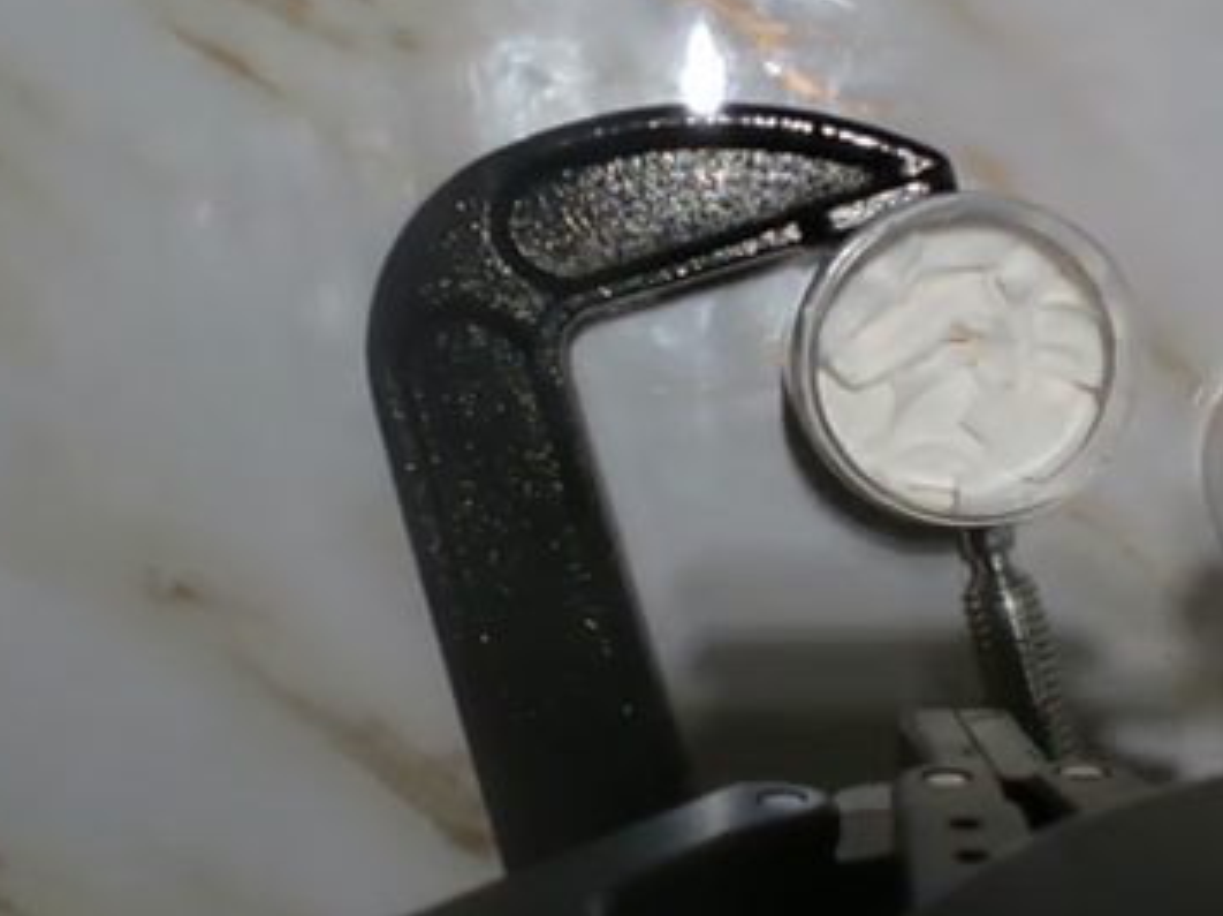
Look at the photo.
[INFO] pixel of the C-clamp: column 502, row 520
[INFO] jar position in the image: column 958, row 354
